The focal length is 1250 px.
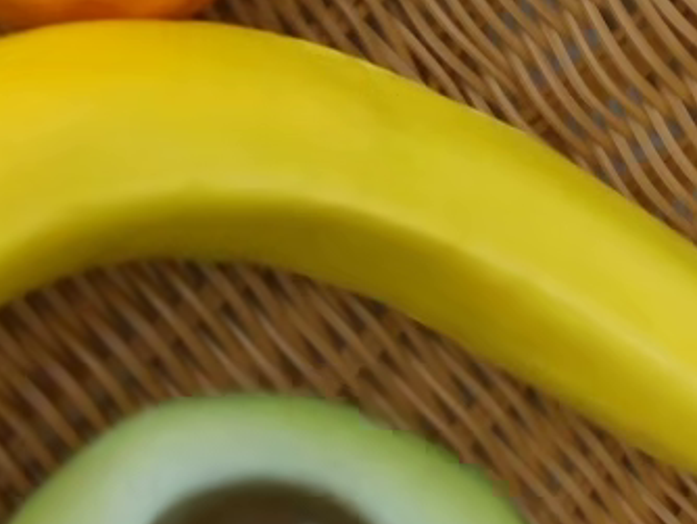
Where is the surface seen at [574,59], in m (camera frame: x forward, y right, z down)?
(0.241, 0.044, -0.039)

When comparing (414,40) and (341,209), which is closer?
(341,209)

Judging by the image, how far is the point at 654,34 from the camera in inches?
9.08

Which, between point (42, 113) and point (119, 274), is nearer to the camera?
point (42, 113)

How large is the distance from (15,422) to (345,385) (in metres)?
0.061

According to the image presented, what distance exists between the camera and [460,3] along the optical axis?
0.239m

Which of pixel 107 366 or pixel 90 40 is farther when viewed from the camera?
pixel 107 366

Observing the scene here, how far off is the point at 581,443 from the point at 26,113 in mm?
141

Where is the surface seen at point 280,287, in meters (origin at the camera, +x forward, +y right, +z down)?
(0.244, -0.013, 0.005)

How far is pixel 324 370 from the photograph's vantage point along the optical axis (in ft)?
0.807

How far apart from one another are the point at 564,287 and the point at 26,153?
0.268 ft

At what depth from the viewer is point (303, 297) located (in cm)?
24.5

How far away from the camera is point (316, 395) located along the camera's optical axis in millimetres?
244

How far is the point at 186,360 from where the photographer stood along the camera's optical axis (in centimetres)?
23.9

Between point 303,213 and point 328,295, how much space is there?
0.209ft

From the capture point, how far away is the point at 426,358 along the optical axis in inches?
9.99

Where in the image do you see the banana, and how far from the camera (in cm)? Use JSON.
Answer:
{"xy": [280, 197], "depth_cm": 18.2}

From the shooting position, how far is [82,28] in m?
0.184
